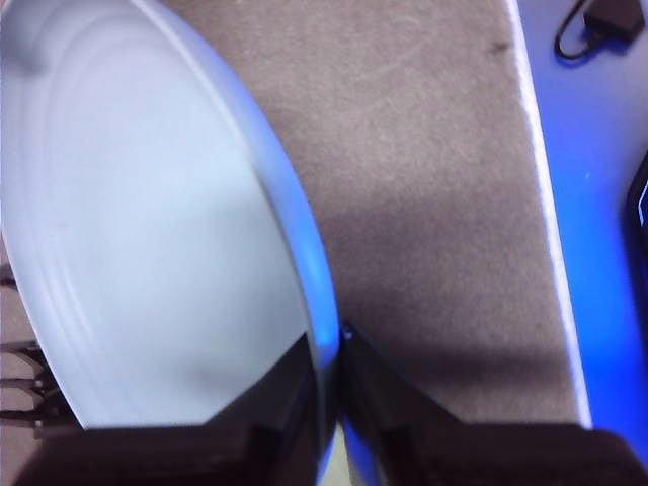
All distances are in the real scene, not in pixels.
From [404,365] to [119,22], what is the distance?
19.0cm

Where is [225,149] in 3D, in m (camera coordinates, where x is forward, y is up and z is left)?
(0.126, 0.026, 0.029)

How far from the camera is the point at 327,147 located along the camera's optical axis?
0.889 ft

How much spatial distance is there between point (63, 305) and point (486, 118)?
0.22 m

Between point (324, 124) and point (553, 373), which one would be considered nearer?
point (553, 373)

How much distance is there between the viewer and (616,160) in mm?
869

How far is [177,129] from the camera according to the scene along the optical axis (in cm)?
13.7

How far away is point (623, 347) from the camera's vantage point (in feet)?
2.77

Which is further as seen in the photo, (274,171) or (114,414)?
(114,414)

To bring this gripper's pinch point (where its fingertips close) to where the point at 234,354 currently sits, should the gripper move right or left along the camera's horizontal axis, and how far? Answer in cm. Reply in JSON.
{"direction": "left", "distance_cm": 3.5}

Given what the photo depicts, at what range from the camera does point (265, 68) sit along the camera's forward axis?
30.2 centimetres

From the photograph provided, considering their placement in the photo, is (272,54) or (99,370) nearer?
(99,370)

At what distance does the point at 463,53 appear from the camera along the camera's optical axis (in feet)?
0.76

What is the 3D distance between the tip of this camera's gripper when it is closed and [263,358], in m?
0.04

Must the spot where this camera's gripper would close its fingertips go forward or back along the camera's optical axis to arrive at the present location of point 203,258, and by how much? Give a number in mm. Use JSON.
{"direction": "forward", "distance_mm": 32}

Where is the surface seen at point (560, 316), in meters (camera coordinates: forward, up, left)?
(0.202, -0.032, -0.100)

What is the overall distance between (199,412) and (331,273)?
11.1 cm

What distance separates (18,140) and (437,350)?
0.21m

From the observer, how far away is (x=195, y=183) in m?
0.14

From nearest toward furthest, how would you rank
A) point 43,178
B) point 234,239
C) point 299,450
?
point 299,450, point 234,239, point 43,178

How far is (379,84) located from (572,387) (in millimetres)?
178

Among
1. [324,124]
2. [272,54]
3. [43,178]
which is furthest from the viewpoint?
[272,54]

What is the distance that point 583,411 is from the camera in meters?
0.20

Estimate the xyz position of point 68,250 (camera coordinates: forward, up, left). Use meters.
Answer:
(0.206, -0.003, 0.117)

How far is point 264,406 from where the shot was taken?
0.09m

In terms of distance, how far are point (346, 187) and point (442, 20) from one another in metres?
0.10

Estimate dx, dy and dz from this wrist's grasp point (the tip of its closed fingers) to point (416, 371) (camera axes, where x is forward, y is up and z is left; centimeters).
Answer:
(11.0, -3.5, -4.2)
